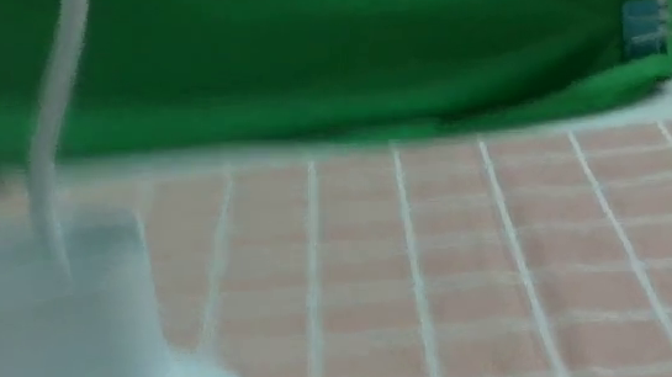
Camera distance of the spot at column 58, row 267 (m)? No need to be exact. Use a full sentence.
Along the camera's viewing axis, the spot at column 58, row 267 is 0.38 m out.
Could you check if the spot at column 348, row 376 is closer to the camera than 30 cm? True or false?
false
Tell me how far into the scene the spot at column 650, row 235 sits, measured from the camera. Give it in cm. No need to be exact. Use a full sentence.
Measured from the camera, the spot at column 650, row 235 is 54 cm away.
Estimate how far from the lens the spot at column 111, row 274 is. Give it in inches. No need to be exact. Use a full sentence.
The spot at column 111, row 274 lies at roughly 15 in from the camera.
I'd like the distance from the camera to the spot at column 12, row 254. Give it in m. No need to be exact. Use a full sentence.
The distance between the lens and the spot at column 12, row 254 is 0.39 m.
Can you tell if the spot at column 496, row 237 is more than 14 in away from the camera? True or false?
true
